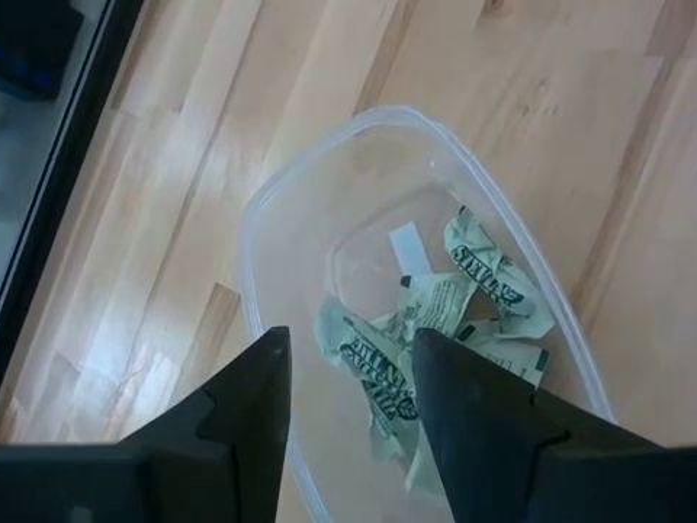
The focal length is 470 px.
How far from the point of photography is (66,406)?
29.6cm

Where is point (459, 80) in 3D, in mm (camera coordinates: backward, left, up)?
(-201, -46, 76)

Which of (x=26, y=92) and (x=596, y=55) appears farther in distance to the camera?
(x=26, y=92)

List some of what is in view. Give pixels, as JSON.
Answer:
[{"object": "larger clear bin", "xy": [279, 218]}]

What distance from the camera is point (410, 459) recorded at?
0.17m

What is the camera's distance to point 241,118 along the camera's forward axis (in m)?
0.26

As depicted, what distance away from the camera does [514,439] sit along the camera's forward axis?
6.5 centimetres

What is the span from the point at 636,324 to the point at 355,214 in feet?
0.37

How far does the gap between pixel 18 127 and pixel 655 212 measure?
2774mm

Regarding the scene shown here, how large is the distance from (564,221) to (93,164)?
1.038 ft

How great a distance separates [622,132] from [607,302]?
58 mm

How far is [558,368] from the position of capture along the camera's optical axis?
0.530 ft

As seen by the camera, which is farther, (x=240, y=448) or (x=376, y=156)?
(x=376, y=156)

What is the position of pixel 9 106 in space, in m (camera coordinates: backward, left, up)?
(-2.310, 1.774, 0.812)

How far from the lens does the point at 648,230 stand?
15.8cm

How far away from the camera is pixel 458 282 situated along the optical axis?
0.547ft

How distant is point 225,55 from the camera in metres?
0.28

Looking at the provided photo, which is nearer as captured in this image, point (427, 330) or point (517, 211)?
point (427, 330)
